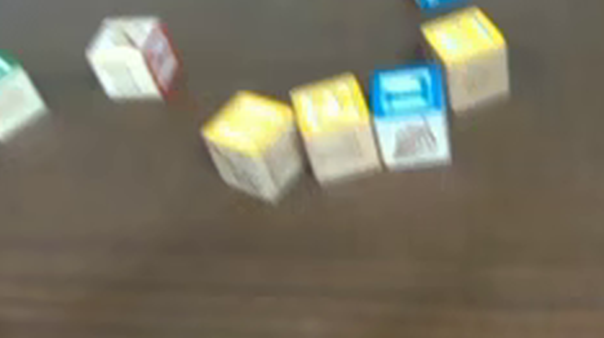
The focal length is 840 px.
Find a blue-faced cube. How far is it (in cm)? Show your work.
Location: (409, 89)
Edges: (406, 69), (415, 166)
Apparent size = sqrt((415 - 406)**2 + (166 - 69)**2) = 97 px
True size ~ 4.4 cm
Depth = focal length * true size / apparent size = 840 * 4.4 / 97 = 38.1 cm
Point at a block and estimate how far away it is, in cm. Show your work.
Location: (249, 135)
Edges: (221, 109), (292, 180)
Apparent size = sqrt((292 - 221)**2 + (180 - 109)**2) = 100 px
True size ~ 4.5 cm
Depth = focal length * true size / apparent size = 840 * 4.5 / 100 = 37.8 cm
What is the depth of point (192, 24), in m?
0.492
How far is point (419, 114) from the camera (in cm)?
36.3
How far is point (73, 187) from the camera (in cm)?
40.5
